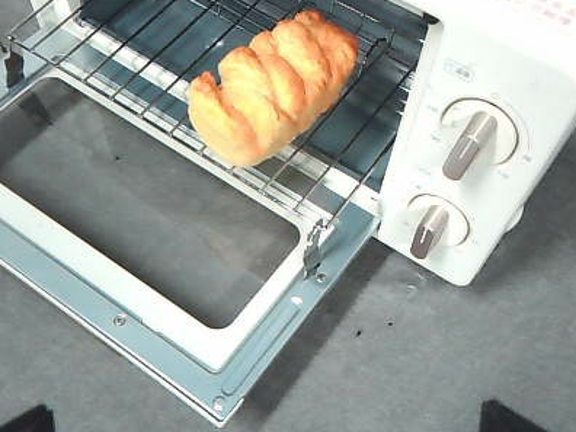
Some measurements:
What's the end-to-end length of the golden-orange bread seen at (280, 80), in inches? around 4.3in
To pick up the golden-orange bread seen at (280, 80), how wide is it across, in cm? Looks like 5.6cm.
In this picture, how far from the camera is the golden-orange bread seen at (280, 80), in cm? That's 36.2cm.
